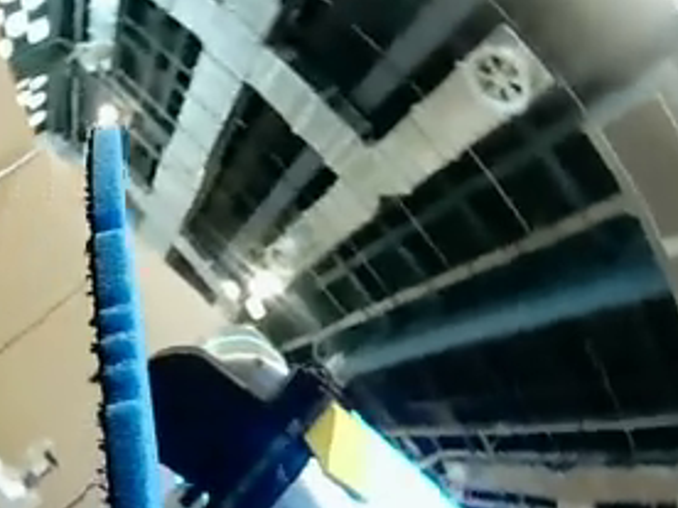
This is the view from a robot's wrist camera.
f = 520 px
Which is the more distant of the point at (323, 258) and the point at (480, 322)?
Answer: The point at (323, 258).
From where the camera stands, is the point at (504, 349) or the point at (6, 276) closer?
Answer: The point at (6, 276).
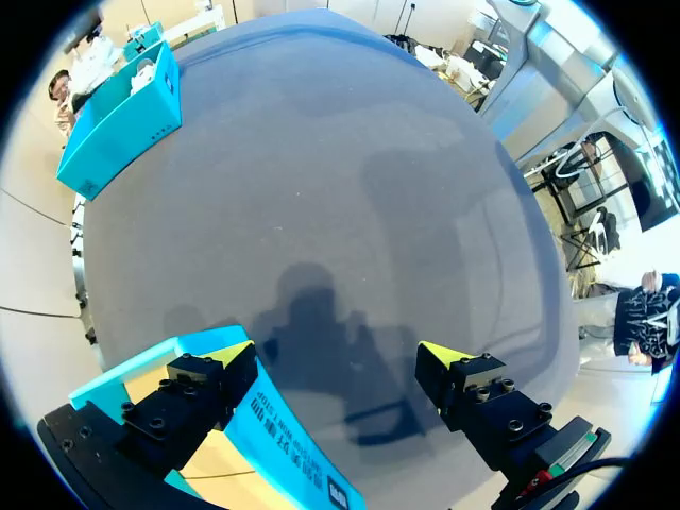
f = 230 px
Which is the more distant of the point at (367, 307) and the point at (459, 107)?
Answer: The point at (459, 107).
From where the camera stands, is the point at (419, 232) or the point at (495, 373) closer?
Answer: The point at (495, 373).
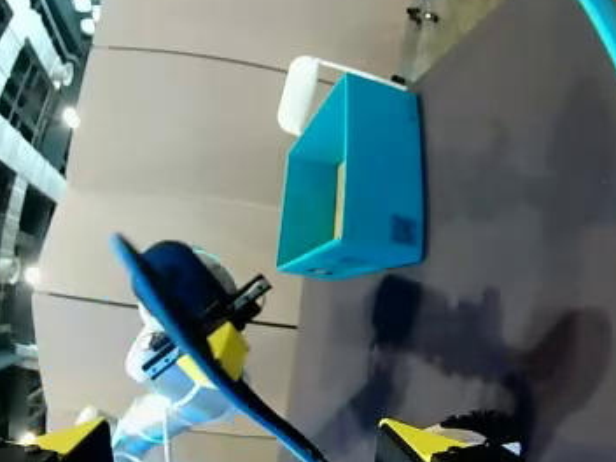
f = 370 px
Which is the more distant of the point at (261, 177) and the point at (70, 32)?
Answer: The point at (70, 32).
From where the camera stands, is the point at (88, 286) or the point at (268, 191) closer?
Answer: The point at (88, 286).
